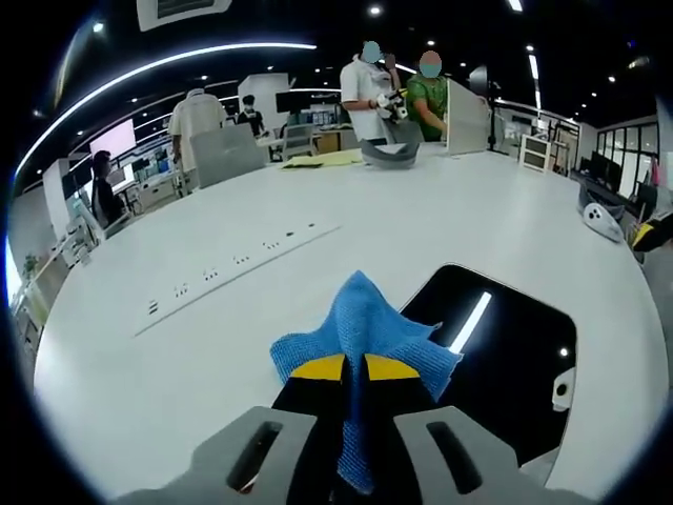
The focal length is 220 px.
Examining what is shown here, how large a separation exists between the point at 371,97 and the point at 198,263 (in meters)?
1.408

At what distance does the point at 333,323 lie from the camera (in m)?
0.135

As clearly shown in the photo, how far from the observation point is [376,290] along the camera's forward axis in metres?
0.153

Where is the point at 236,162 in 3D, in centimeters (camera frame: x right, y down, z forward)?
(-71.5, -60.7, 119.5)

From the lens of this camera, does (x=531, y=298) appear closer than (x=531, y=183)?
Yes

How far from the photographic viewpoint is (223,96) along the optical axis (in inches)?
168.78

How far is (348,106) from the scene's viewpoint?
3.906 ft

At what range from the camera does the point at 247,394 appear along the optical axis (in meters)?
0.113

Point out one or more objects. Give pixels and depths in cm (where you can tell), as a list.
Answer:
- recessed socket strip (238, 263): 23.7 cm
- wall screen (114, 137)
- broad white bench (505, 210): 32.4 cm

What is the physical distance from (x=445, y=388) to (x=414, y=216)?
24.8cm

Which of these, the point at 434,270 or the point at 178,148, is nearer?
the point at 434,270

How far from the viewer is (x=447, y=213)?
0.317 m

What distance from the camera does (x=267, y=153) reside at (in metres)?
2.350

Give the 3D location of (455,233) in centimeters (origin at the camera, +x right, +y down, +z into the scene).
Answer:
(14.0, -3.2, 26.4)

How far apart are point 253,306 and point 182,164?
80.09 inches

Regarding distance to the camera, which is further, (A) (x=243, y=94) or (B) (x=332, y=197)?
(A) (x=243, y=94)

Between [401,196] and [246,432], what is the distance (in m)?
0.398

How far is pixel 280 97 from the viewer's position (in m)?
2.914
